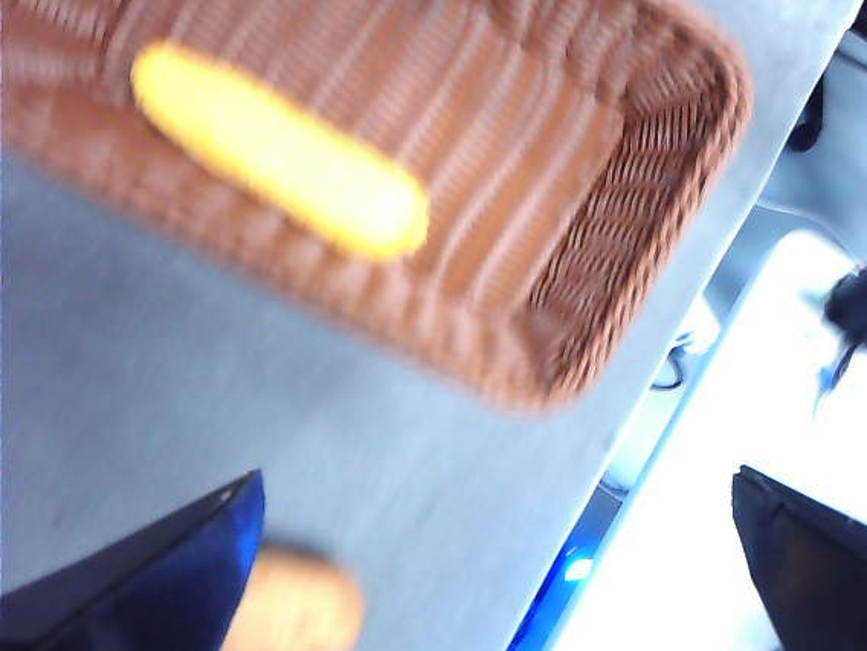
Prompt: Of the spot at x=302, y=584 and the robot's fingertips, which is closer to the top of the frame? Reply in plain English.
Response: The robot's fingertips are closer to the top edge than the spot at x=302, y=584.

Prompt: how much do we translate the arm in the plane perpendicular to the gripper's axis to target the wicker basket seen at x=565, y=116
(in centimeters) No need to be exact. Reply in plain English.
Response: You'd go 4cm to the right and 6cm up.

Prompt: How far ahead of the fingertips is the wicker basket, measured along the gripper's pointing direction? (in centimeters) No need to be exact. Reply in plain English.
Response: About 34cm.

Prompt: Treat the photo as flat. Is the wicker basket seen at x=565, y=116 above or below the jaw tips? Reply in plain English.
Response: The wicker basket seen at x=565, y=116 appears above the jaw tips in the photo.

